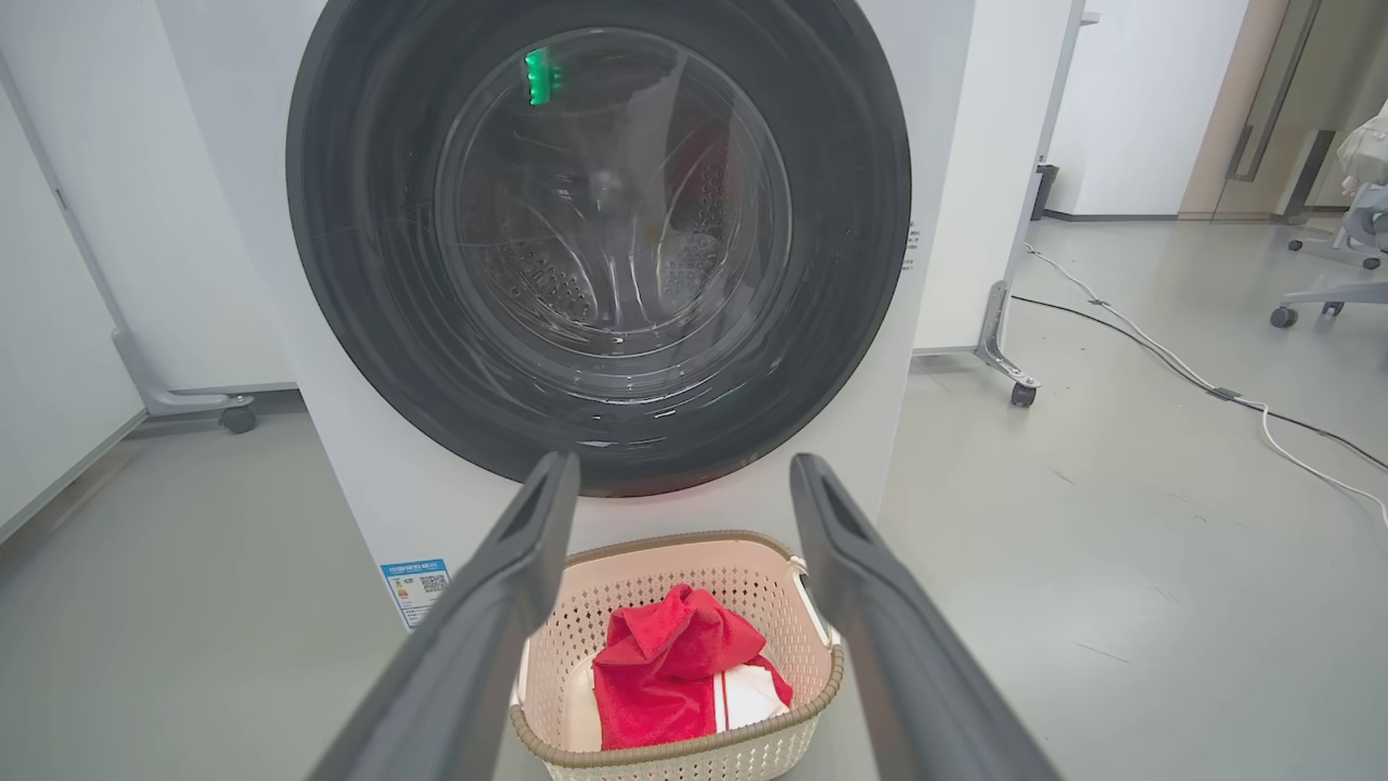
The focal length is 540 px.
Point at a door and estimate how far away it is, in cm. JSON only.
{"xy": [607, 251], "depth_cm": 47.2}
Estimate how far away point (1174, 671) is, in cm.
54.9
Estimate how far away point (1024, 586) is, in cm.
66.1
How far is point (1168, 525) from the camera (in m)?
0.757
